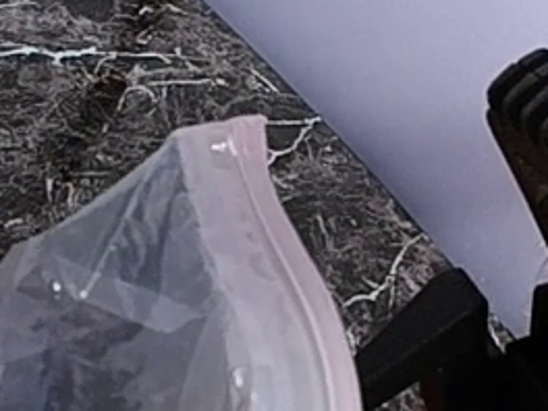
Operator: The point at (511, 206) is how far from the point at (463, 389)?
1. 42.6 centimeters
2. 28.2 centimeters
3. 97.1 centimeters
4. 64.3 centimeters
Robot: 4
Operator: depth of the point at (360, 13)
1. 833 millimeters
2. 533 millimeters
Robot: 1
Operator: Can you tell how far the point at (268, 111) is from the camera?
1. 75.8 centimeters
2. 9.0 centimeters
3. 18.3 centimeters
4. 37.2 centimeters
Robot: 1
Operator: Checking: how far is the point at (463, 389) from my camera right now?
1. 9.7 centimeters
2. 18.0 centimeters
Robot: 2
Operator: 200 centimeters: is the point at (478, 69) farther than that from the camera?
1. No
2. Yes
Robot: 1
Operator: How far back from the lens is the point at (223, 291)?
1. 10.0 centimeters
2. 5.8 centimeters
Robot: 1
